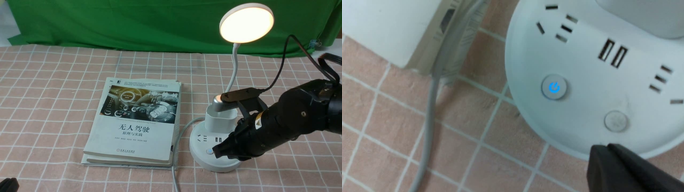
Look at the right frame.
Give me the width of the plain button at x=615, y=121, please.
Roughly 0.016 m
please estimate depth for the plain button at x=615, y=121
Roughly 0.155 m
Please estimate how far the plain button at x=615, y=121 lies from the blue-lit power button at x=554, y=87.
Roughly 0.044 m
